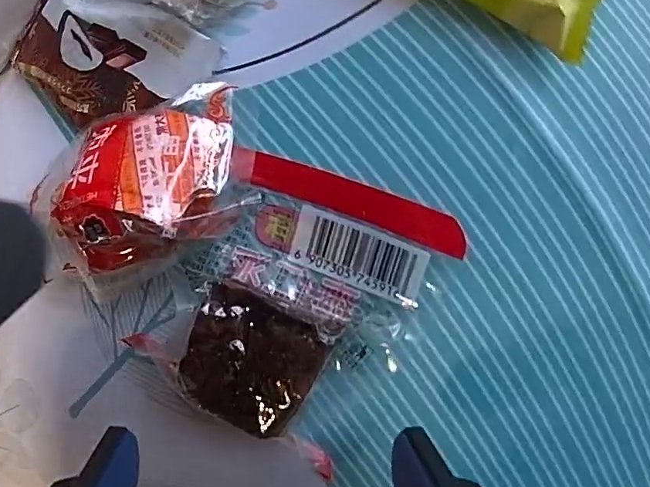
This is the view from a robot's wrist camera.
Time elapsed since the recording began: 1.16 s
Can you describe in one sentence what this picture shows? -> Several wrapped snacks, including a red packet and a dark brown block in clear plastic, lie on a teal and white patterned surface with gripper tips at the bottom edge.
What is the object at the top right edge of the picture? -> A yellow-green wrapper
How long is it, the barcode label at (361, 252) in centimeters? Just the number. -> 3.7
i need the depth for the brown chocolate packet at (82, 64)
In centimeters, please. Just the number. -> 13.8
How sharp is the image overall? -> Somewhat soft and grainy
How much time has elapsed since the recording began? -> 1.16 seconds have elapsed since the recording began.
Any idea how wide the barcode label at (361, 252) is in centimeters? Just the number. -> 1.6
